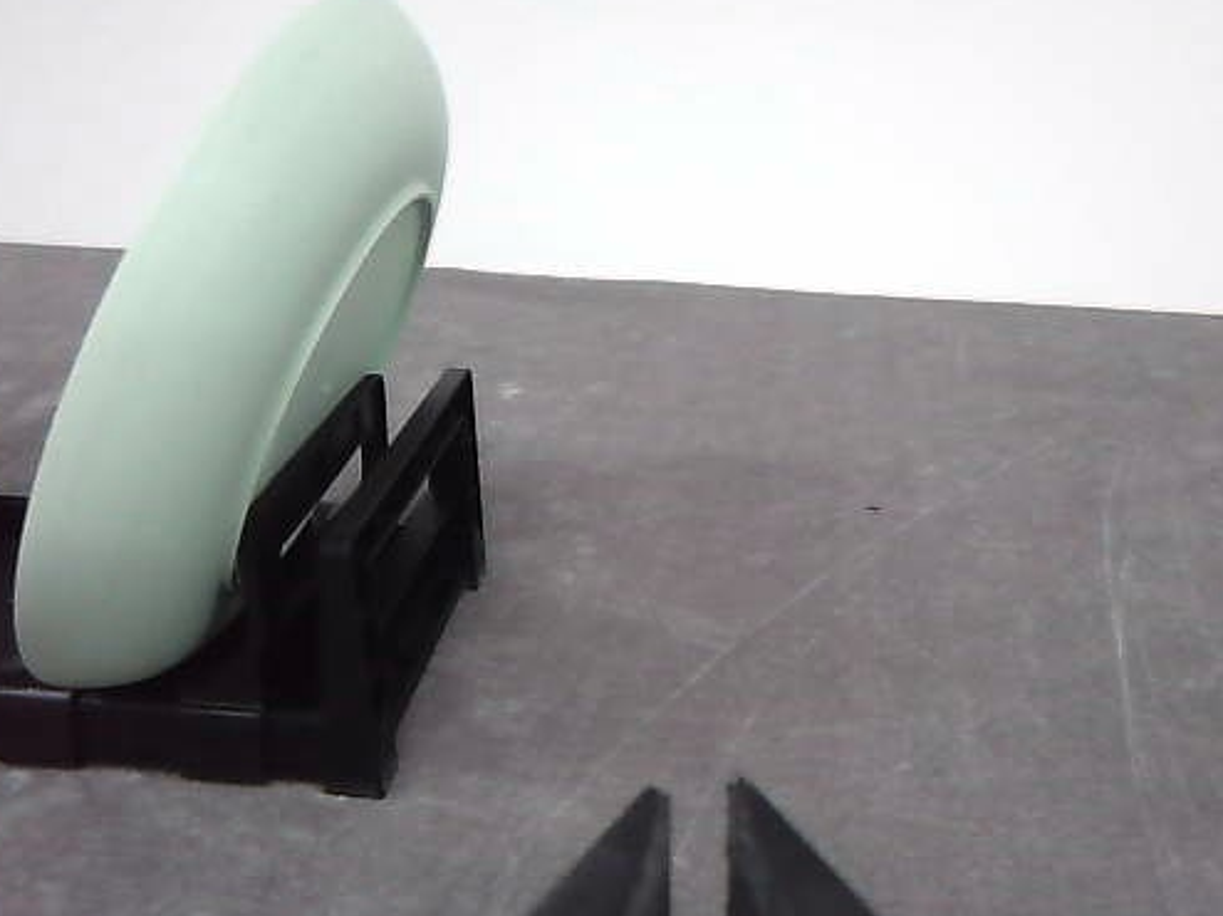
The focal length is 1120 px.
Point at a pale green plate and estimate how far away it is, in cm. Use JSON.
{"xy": [261, 293], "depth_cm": 23.0}
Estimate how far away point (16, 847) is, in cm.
28.2
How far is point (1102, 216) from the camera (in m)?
0.69
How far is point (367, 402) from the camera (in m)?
0.32
